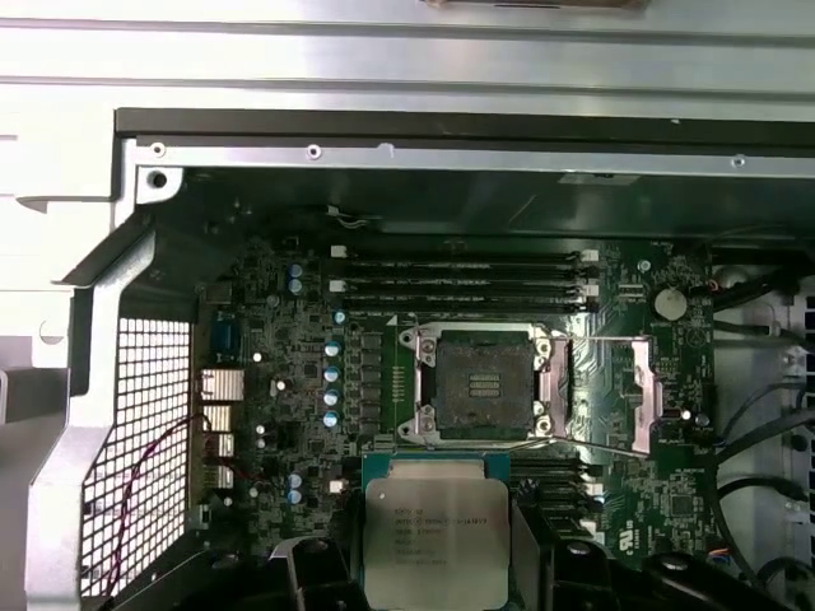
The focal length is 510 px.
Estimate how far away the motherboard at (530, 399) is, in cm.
30.3
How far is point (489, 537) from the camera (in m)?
0.149
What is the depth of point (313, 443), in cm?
30.3
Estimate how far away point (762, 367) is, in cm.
32.5
